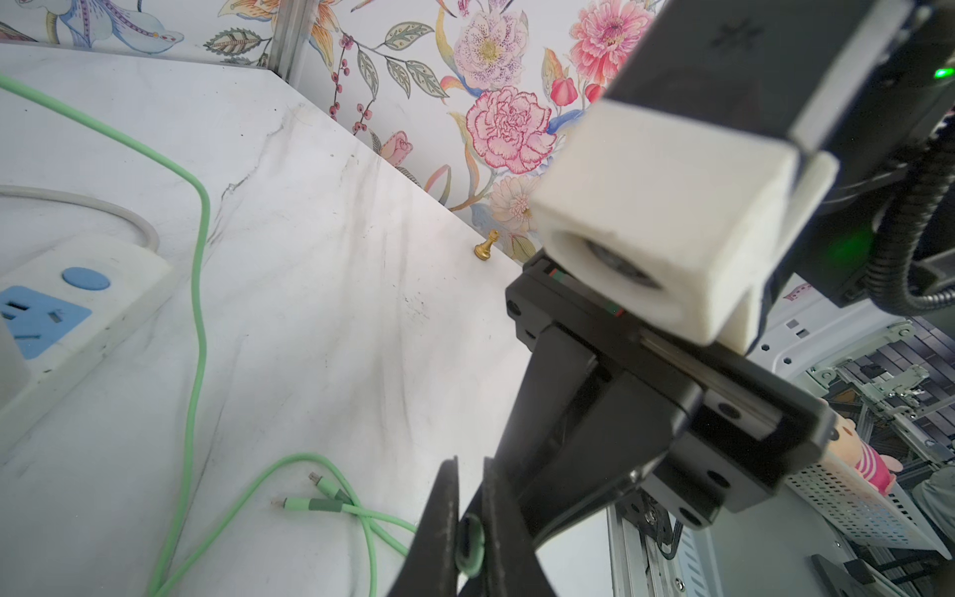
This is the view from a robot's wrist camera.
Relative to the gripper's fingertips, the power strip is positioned 21.7 centimetres to the left, 0.1 centimetres up and 10.0 centimetres forward.
